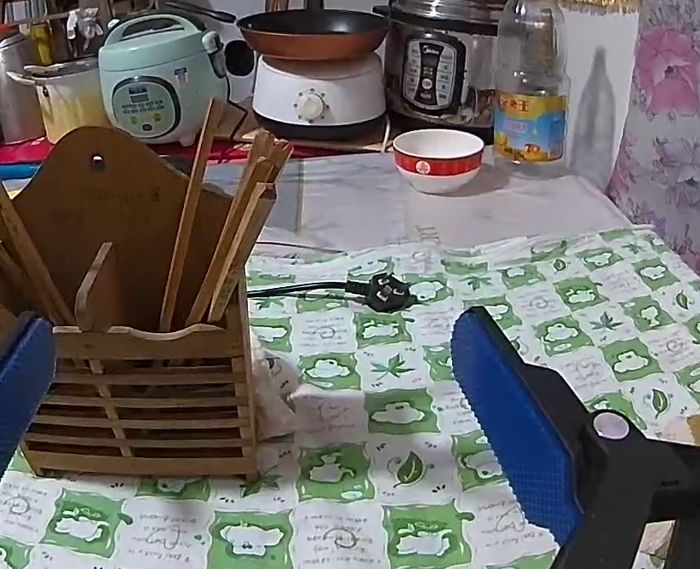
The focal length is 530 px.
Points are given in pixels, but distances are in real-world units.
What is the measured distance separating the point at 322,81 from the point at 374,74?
101 millimetres

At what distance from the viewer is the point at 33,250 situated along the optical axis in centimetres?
24.9

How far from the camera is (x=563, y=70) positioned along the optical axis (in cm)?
63.4

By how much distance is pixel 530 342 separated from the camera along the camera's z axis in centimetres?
39.5

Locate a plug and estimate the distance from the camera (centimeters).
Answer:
(380,288), 43.8 centimeters

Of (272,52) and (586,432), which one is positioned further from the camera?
(272,52)

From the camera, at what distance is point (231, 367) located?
248 millimetres

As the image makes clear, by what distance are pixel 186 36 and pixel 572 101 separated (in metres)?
0.661

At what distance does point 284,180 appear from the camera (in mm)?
723

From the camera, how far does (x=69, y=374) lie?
0.764ft

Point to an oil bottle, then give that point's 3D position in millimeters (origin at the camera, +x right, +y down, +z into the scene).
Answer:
[529,77], at (250, -262, 636)

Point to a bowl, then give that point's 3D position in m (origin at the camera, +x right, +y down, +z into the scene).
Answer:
(439, 159), at (0.111, -0.147, 0.619)

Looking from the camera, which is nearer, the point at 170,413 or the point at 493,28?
the point at 170,413

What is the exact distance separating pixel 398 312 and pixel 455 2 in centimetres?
56.4

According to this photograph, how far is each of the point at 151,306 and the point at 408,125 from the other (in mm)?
667

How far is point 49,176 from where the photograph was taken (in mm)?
236

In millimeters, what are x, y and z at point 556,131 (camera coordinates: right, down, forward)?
(288, -192, 657)

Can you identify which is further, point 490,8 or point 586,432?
point 490,8

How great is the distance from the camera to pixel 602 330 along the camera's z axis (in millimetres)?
399

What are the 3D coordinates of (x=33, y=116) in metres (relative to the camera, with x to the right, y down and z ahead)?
(-0.612, -0.310, 0.846)
